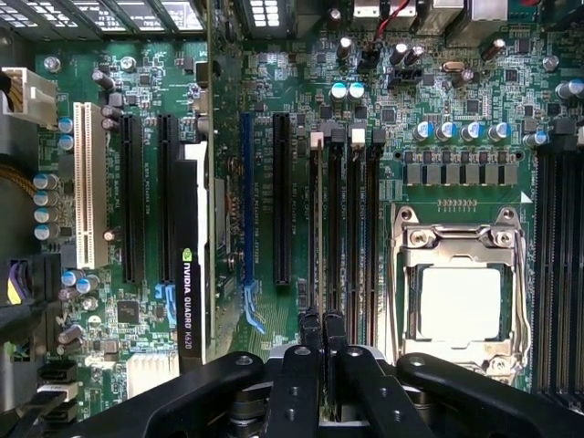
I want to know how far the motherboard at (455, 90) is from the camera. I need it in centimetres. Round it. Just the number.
20

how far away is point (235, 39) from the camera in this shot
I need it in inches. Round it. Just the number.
7

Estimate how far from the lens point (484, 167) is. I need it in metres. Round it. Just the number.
0.19

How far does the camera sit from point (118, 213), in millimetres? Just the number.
198

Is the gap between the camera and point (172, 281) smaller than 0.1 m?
No.

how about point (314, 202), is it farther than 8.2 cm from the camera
Yes.

